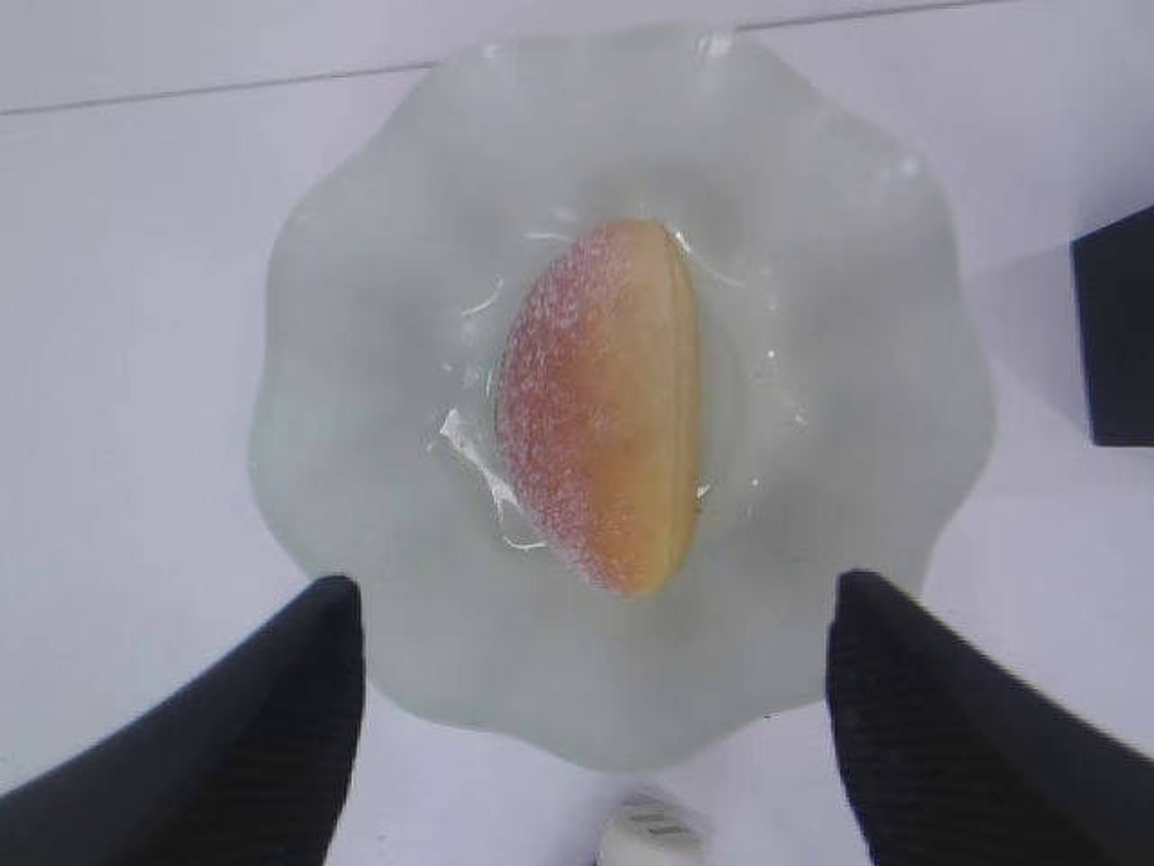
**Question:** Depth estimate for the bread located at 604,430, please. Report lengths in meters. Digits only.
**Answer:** 0.254

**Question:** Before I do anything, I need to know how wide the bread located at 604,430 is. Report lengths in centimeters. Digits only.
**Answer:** 6.1

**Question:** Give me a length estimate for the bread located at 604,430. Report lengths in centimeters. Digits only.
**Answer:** 11.0

